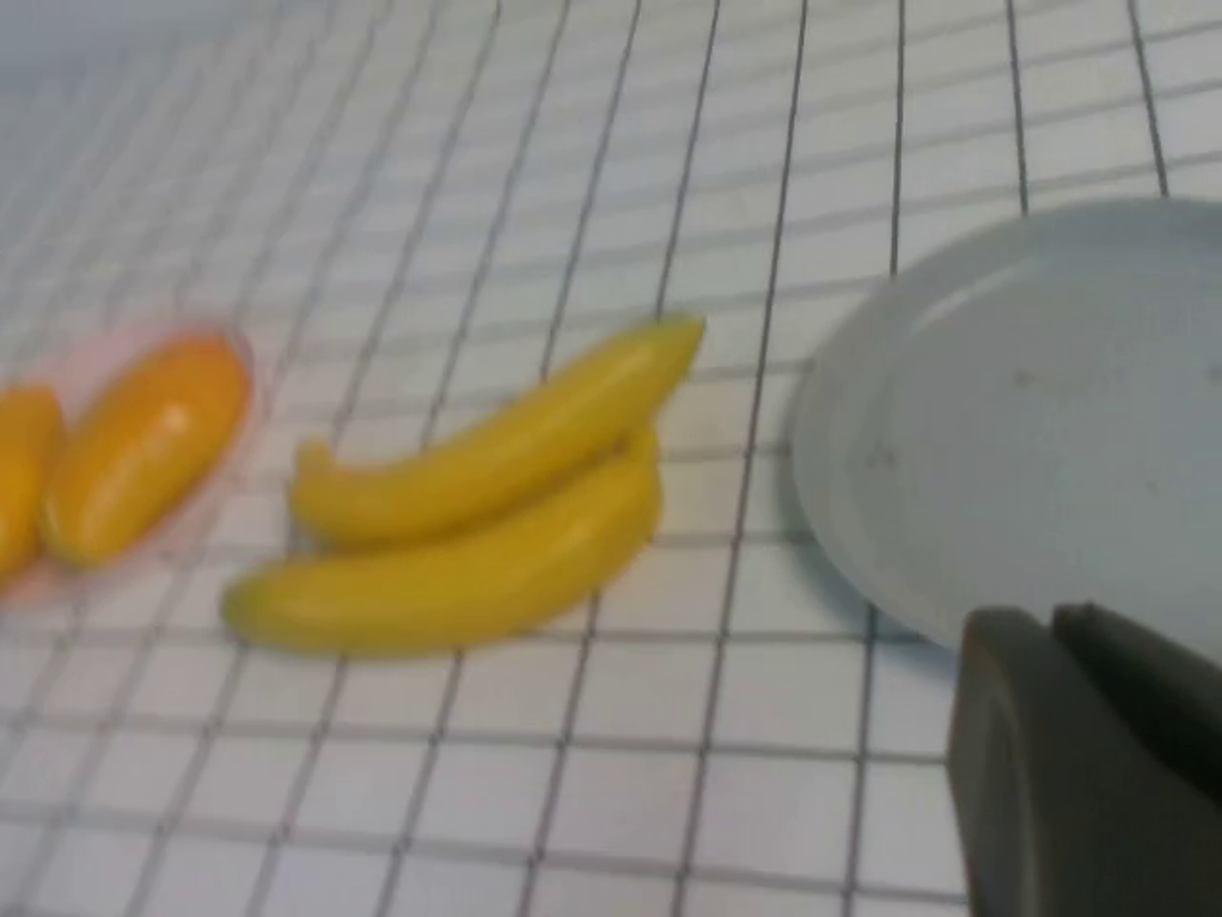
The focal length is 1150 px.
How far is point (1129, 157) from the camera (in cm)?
44.4
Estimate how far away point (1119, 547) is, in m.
0.350
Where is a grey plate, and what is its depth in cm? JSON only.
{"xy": [1007, 430], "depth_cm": 38.8}
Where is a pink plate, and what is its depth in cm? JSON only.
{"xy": [79, 371], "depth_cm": 59.8}
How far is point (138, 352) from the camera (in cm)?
59.3
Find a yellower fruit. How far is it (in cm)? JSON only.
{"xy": [478, 587], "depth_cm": 39.0}
